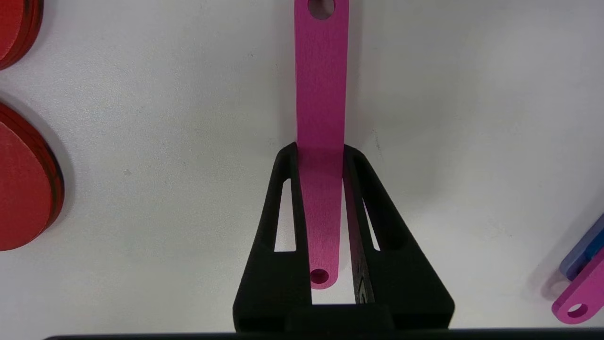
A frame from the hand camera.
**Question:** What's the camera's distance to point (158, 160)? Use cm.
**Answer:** Its depth is about 12.7 cm.

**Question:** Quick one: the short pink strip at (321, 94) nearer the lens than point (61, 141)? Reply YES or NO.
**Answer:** YES

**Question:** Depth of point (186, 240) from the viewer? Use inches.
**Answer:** Maybe 5.6 in.

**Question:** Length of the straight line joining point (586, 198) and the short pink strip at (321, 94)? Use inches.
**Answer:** Around 5.2 in, point to point.

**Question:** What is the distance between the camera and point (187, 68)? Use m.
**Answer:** 0.113 m or so.

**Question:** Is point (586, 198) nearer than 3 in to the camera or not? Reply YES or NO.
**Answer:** NO

